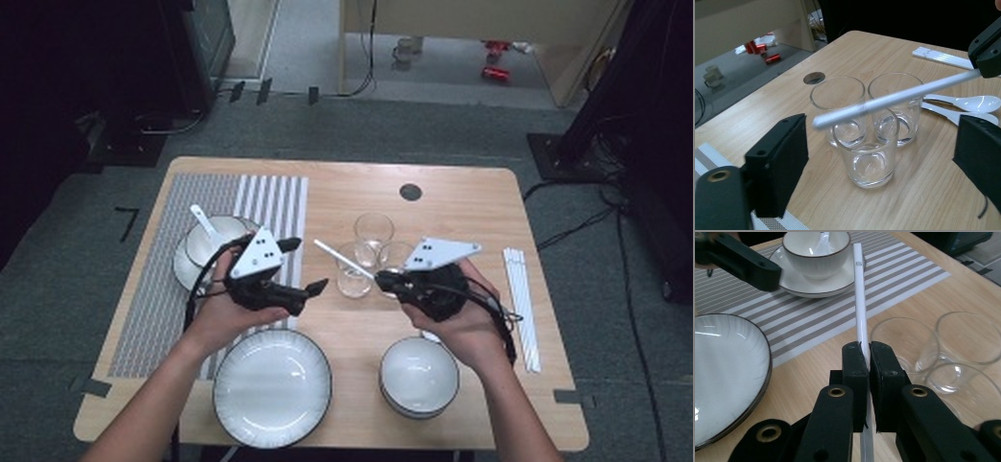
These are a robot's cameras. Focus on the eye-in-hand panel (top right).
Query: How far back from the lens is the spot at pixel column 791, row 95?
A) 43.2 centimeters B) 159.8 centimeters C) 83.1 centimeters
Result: A) 43.2 centimeters
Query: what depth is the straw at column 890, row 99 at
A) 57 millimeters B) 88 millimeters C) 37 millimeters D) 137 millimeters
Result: D) 137 millimeters
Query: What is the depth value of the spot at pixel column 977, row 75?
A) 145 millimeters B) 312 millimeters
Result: A) 145 millimeters
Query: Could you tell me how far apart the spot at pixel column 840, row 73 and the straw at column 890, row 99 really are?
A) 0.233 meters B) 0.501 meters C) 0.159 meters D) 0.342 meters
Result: D) 0.342 meters
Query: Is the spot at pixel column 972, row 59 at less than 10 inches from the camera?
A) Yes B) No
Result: A) Yes
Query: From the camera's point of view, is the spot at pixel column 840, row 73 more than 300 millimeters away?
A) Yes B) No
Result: A) Yes
